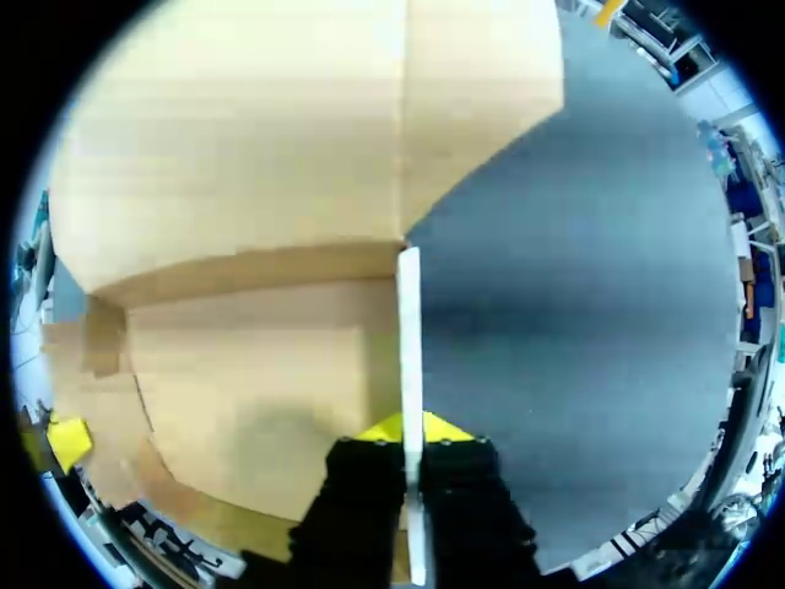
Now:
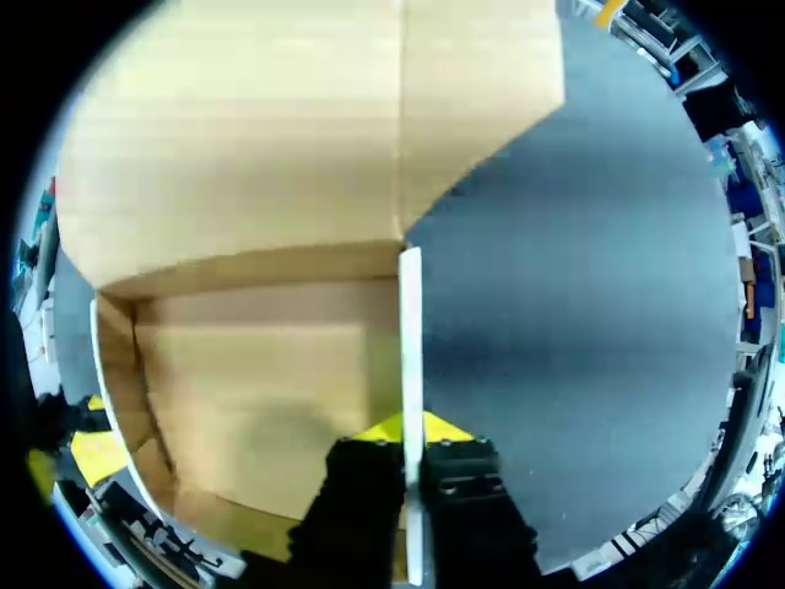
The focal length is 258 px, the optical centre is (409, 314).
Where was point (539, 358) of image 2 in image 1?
[537, 356]
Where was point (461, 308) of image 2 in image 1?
[460, 306]
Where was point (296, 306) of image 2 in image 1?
[296, 304]
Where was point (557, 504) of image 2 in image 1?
[556, 502]
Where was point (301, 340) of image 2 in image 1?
[301, 338]
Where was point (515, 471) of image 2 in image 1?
[515, 470]
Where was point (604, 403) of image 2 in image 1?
[602, 400]
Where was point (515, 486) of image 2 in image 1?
[515, 485]
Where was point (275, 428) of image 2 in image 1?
[275, 426]
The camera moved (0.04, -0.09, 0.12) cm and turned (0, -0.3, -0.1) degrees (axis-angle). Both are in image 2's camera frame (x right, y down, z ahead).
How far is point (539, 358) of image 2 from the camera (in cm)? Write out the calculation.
In image 1: (537, 356)
Lens distortion: too large to triangulate
Depth ≈ 10.9 cm
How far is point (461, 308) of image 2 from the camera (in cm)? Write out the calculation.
In image 1: (460, 306)
Lens distortion: small
With the camera's turn undone = (460, 306) rotated by (0, 0.3, 0.1) degrees = (461, 306)
Disparity in y = 306 - 308 = -2 px, too small to triangulate
Depth ≈ 10.7 cm
